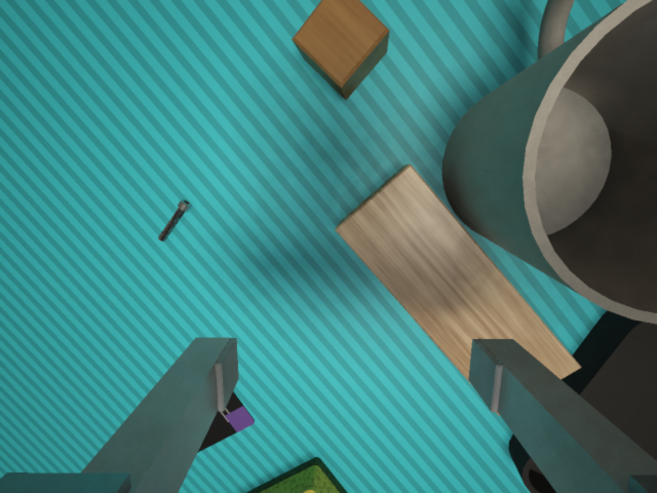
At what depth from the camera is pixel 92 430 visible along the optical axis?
272 millimetres

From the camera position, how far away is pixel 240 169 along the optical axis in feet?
0.684

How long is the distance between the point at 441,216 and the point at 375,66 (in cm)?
9.2

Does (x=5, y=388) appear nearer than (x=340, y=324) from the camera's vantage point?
No

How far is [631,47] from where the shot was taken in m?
0.120

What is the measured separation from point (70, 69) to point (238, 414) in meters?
0.257

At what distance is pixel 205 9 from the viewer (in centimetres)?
19.1

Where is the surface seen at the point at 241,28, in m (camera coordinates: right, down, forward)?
(-0.050, -0.125, 0.190)

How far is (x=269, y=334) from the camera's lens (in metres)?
0.231

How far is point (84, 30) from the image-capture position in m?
0.202

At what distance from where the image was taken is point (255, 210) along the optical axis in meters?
0.213

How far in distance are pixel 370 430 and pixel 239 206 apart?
181 mm

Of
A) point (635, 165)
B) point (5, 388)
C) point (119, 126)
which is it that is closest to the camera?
point (635, 165)

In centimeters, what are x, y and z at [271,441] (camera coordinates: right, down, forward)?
(-4.3, 14.6, 25.1)

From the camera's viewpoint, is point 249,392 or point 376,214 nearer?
point 376,214

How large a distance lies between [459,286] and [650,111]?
110 millimetres

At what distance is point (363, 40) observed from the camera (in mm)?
154
